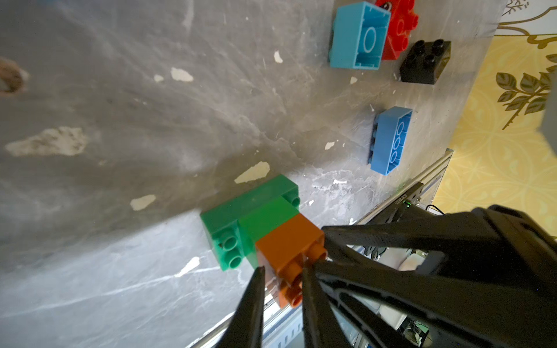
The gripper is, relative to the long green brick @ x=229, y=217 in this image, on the right.
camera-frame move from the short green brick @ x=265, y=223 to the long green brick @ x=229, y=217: 0.9 inches to the left, 0.1 inches up and 0.2 inches forward
